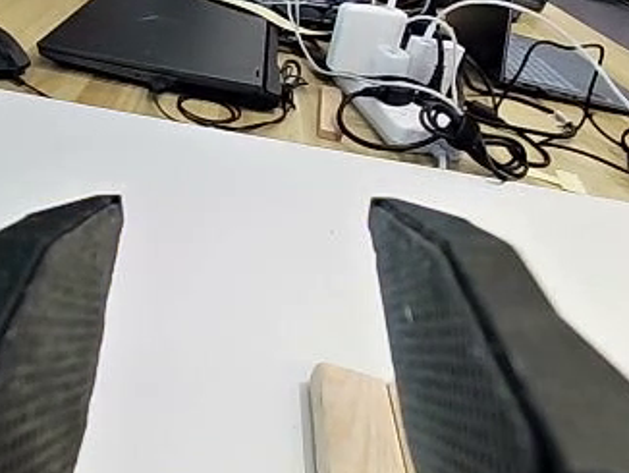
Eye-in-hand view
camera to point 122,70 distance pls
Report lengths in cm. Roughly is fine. 57 centimeters
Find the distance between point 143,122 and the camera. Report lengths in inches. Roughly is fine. 20 inches
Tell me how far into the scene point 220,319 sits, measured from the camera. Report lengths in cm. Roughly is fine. 33 centimeters
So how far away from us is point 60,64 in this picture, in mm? 572 millimeters
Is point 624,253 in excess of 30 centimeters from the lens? yes
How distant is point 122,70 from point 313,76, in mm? 257 millimeters
